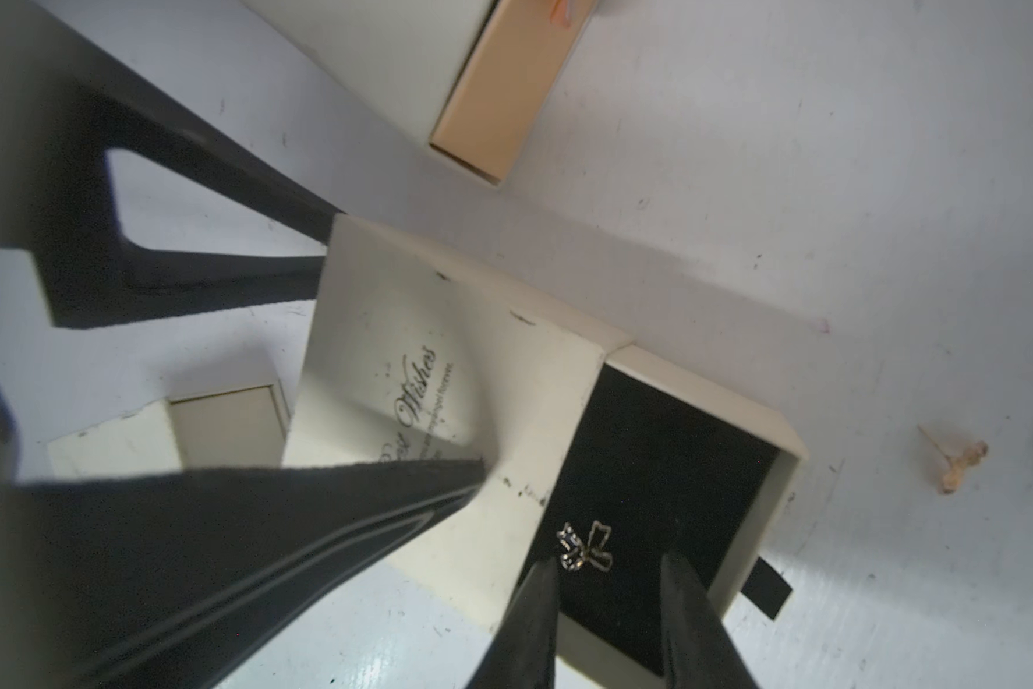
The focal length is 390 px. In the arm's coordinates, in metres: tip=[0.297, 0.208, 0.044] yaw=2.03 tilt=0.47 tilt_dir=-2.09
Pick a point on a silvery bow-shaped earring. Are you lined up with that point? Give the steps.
Silvery bow-shaped earring: pixel (581, 552)
Going straight down, the gripper lands at: (612, 515)
Offset right in the picture ≈ -0.011 m
Offset up in the picture ≈ -0.013 m
Picture right, in the arm's axes = (cos(yaw), sin(yaw)) = (cos(2.03), sin(2.03)) = (-0.443, 0.896)
Picture up, in the arm's axes = (-sin(yaw), cos(yaw)) = (-0.896, -0.443)
Move = offset right × picture right + offset up × picture up = -0.011 × (-0.443, 0.896) + (-0.013) × (-0.896, -0.443) = (0.017, -0.004) m
New position = tip + move = (0.297, 0.208) + (0.017, -0.004) = (0.314, 0.204) m
Length of the move = √(0.017² + (-0.004)²) = 0.017 m
Lined up (within 0.02 m)? 0.017 < 0.02, so yes
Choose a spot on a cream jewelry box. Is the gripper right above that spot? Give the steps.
Cream jewelry box: pixel (431, 353)
Going straight down, the gripper lands at: (612, 515)
Offset right in the picture ≈ -0.042 m
Offset up in the picture ≈ 0.049 m
Picture right, in the arm's axes = (cos(yaw), sin(yaw)) = (cos(2.03), sin(2.03)) = (-0.443, 0.896)
Picture up, in the arm's axes = (-sin(yaw), cos(yaw)) = (-0.896, -0.443)
Move = offset right × picture right + offset up × picture up = -0.042 × (-0.443, 0.896) + 0.049 × (-0.896, -0.443) = (-0.025, -0.059) m
New position = tip + move = (0.297, 0.208) + (-0.025, -0.059) = (0.272, 0.149) m
Length of the move = √((-0.025)² + (-0.059)²) = 0.064 m
Lined up (within 0.02 m)? 0.064 ≥ 0.02, so no
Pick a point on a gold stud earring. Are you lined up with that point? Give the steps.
Gold stud earring: pixel (959, 460)
Going straight down, the gripper lands at: (612, 515)
Offset right in the picture ≈ 0.088 m
Offset up in the picture ≈ 0.025 m
Picture right, in the arm's axes = (cos(yaw), sin(yaw)) = (cos(2.03), sin(2.03)) = (-0.443, 0.896)
Picture up, in the arm's axes = (-sin(yaw), cos(yaw)) = (-0.896, -0.443)
Move = offset right × picture right + offset up × picture up = 0.088 × (-0.443, 0.896) + 0.025 × (-0.896, -0.443) = (-0.061, 0.068) m
New position = tip + move = (0.297, 0.208) + (-0.061, 0.068) = (0.236, 0.276) m
Length of the move = √((-0.061)² + 0.068²) = 0.091 m
Lined up (within 0.02 m)? 0.091 ≥ 0.02, so no
